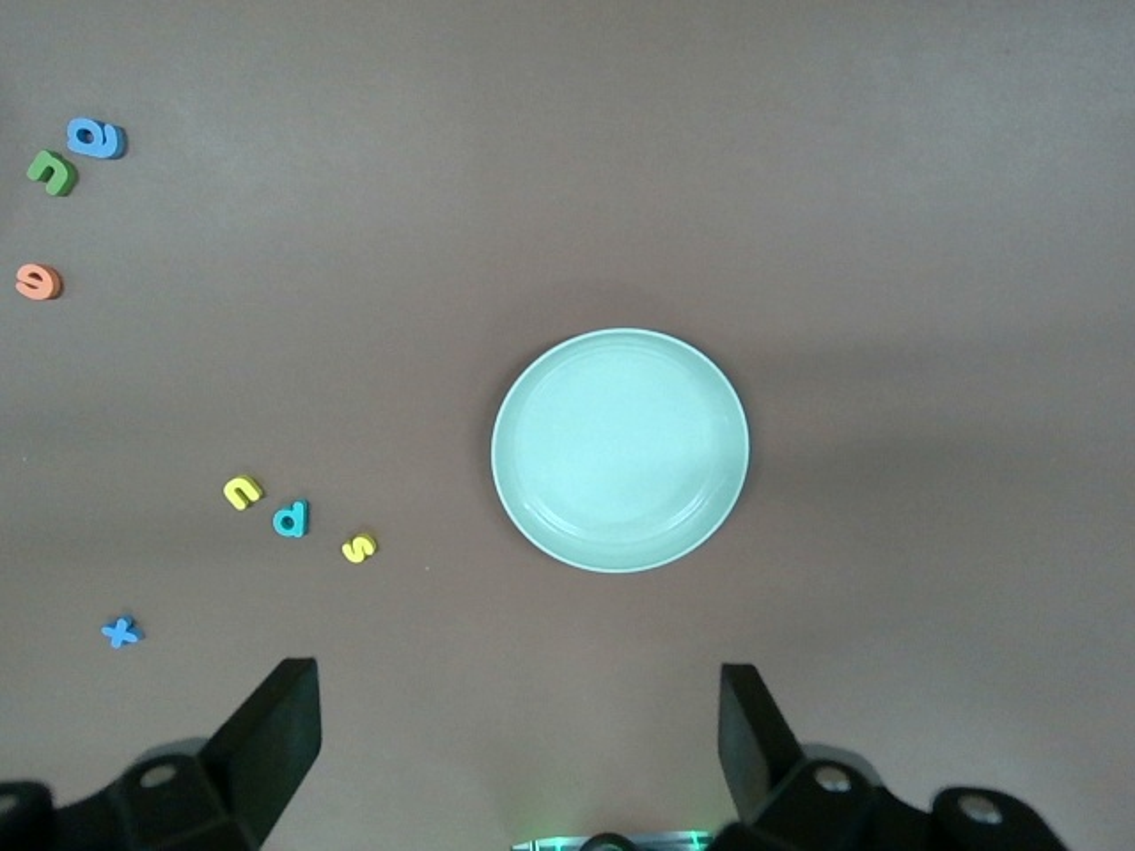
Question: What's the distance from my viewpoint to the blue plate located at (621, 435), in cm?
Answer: ~54.8 centimeters

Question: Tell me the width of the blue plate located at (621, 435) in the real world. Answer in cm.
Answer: ~19.9 centimeters

